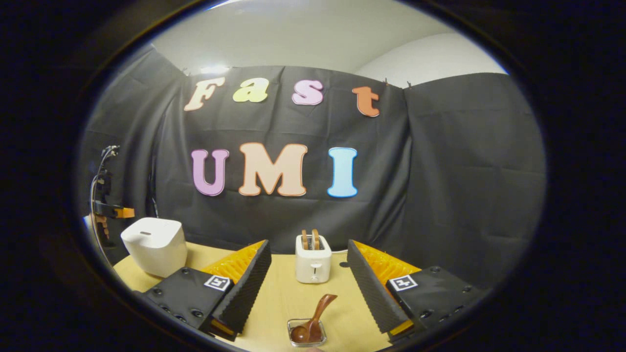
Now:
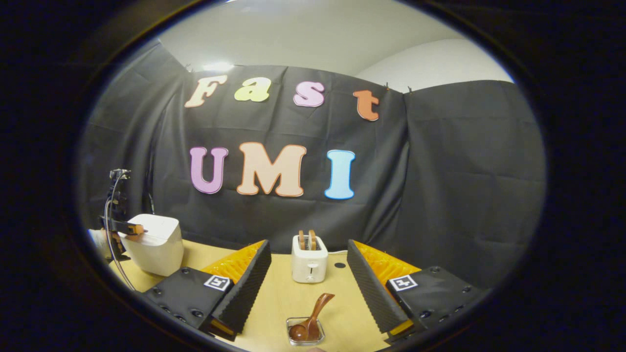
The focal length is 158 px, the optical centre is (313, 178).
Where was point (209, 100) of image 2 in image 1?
[207, 102]
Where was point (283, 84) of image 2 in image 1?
[282, 84]
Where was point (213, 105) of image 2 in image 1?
[212, 108]
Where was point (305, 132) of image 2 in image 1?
[305, 130]
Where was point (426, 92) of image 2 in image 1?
[425, 86]
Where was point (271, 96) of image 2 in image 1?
[269, 96]
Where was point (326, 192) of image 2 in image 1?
[329, 191]
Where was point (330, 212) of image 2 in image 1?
[334, 211]
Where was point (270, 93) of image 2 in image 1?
[269, 93]
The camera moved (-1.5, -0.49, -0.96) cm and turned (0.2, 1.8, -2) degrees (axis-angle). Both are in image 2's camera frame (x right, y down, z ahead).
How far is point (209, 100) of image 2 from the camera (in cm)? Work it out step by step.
In image 1: (207, 102)
Lens distortion: too large to triangulate
Estimated depth ≈ 67.9 cm
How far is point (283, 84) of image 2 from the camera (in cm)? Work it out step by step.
In image 1: (282, 84)
Lens distortion: too large to triangulate
Estimated depth ≈ 86.4 cm
